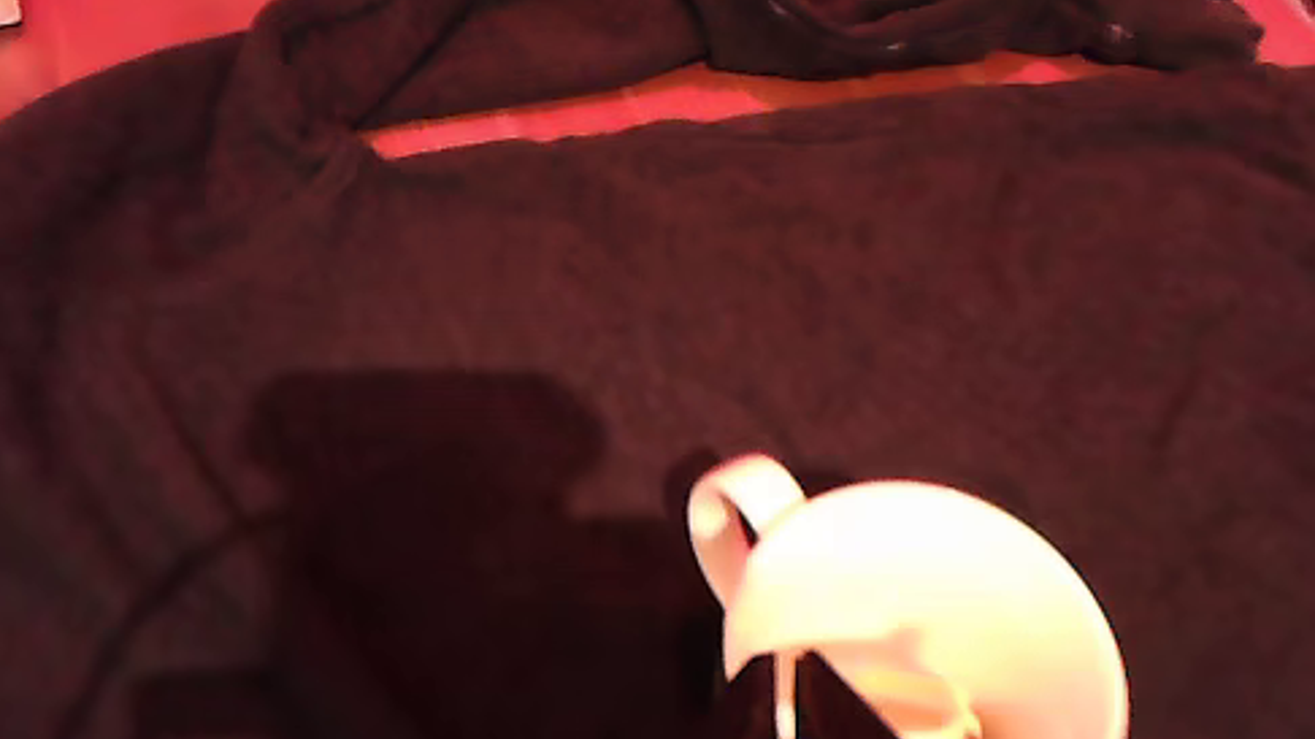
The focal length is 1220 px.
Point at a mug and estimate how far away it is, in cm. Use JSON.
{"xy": [956, 621], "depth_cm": 28.4}
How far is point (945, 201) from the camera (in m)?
0.435
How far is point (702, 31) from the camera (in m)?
0.454
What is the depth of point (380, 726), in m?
0.299
